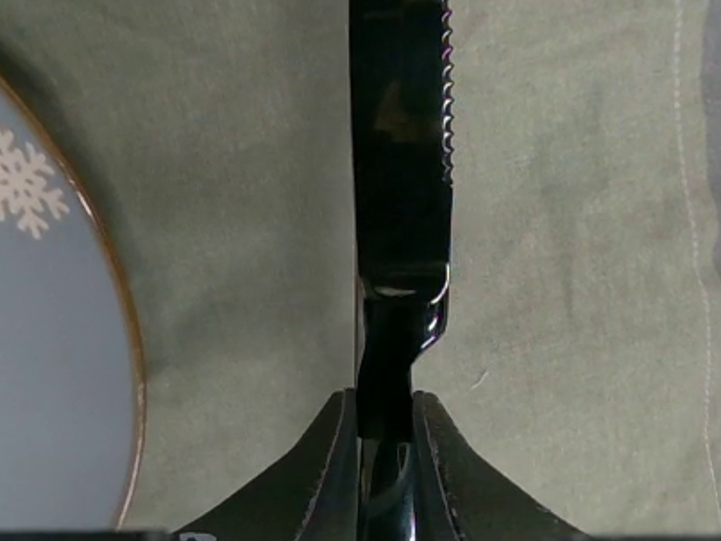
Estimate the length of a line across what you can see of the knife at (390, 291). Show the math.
Actual size ≈ 1.8 cm
Opposite edges: (358, 291), (448, 291)
Size in the image = 448 - 358 = 90 px
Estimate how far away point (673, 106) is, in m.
0.181
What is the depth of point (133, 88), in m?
0.158
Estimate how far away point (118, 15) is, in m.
0.152
